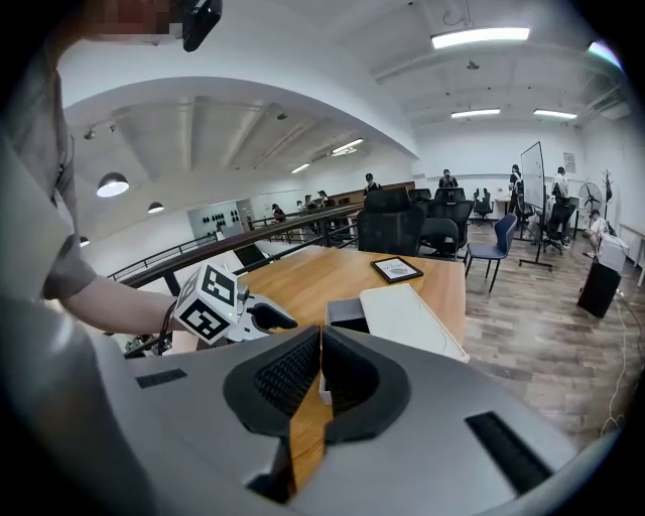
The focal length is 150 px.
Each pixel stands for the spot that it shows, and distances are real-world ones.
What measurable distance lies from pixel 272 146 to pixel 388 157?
384.8 cm

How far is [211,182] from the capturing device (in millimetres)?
4517

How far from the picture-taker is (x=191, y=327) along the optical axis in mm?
153

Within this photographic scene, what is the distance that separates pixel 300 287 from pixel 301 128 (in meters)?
4.456

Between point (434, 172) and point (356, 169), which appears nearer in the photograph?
point (434, 172)

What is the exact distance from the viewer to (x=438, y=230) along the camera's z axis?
4.263 ft

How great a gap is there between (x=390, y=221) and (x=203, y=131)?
4694mm

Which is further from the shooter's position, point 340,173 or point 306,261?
point 340,173

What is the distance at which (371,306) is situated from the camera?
32.9 cm

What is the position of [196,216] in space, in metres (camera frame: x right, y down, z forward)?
(-4.786, -1.386, 4.605)

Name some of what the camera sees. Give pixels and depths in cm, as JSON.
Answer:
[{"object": "box", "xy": [408, 316], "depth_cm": 27.9}]

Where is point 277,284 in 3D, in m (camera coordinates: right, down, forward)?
(-0.217, 0.144, 0.678)

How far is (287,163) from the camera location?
525.3 cm

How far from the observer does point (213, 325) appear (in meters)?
0.158

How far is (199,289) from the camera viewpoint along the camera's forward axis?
14.7cm

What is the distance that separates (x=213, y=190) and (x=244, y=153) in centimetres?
180.5

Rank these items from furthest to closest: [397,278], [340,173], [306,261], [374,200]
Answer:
[340,173]
[374,200]
[306,261]
[397,278]

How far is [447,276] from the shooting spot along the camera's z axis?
483 mm
